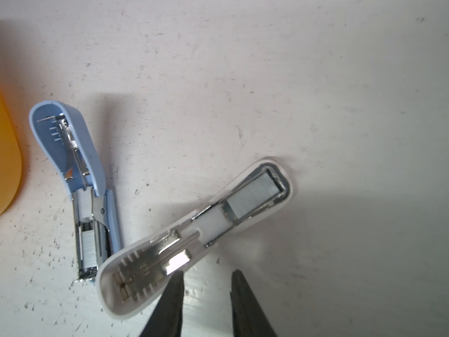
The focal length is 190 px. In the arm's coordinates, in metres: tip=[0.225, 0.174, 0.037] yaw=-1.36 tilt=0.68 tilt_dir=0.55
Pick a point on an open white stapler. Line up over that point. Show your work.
Open white stapler: at (195, 235)
Spot straight below the gripper: (216, 264)
Offset right in the image ≈ -0.010 m
Offset up in the image ≈ 0.017 m
Image right, in the arm's axes = (cos(yaw), sin(yaw)) = (cos(-1.36), sin(-1.36)) = (0.209, -0.978)
Image up, in the arm's axes = (-sin(yaw), cos(yaw)) = (0.978, 0.209)
Move = offset right * image right + offset up * image up = -0.010 * (0.209, -0.978) + 0.017 * (0.978, 0.209) = (0.015, 0.013) m
New position = tip + move = (0.225, 0.174) + (0.015, 0.013) = (0.240, 0.187) m
Length of the move = sqrt(0.015^2 + 0.013^2) = 0.01985 m
Lined up already (within 0.02 m)? 0.01985 < 0.02, so yes
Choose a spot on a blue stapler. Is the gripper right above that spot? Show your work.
Blue stapler: at (87, 193)
Spot straight below the gripper: (216, 264)
Offset right in the image ≈ -0.081 m
Offset up in the image ≈ 0.041 m
Image right, in the arm's axes = (cos(yaw), sin(yaw)) = (cos(-1.36), sin(-1.36)) = (0.209, -0.978)
Image up, in the arm's axes = (-sin(yaw), cos(yaw)) = (0.978, 0.209)
Move = offset right * image right + offset up * image up = -0.081 * (0.209, -0.978) + 0.041 * (0.978, 0.209) = (0.023, 0.088) m
New position = tip + move = (0.225, 0.174) + (0.023, 0.088) = (0.248, 0.262) m
Length of the move = sqrt(0.023^2 + 0.088^2) = 0.091 m
Lined up (within 0.02 m)? 0.091 >= 0.02, so no
